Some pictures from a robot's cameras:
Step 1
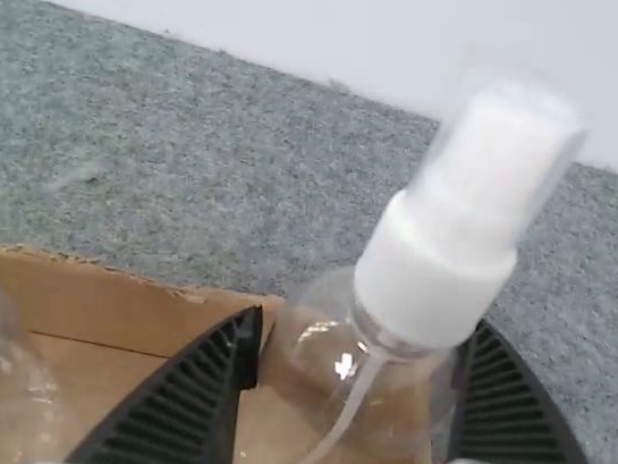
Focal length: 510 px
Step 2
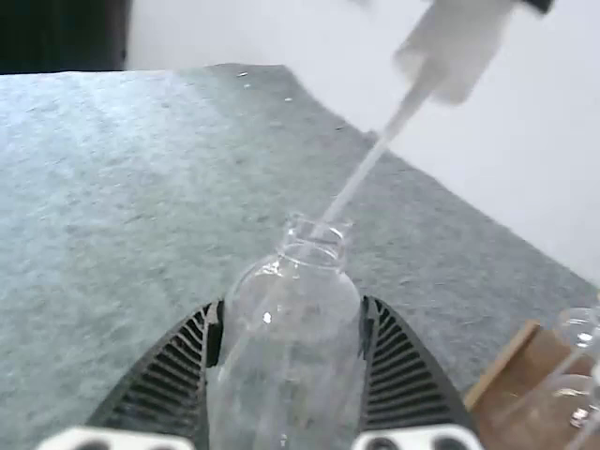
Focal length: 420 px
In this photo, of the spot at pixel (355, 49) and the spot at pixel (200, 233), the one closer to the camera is the spot at pixel (200, 233).
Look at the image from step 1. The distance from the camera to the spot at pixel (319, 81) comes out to 39.9 cm.
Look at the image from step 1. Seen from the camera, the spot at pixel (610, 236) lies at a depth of 33.4 cm.
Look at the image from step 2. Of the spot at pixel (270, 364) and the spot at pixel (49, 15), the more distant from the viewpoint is the spot at pixel (49, 15).
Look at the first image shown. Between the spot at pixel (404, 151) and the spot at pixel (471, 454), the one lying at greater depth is the spot at pixel (404, 151).
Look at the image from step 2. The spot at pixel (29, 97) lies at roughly 44.7 cm from the camera.
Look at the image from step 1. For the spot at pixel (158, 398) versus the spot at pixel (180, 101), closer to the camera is the spot at pixel (158, 398).
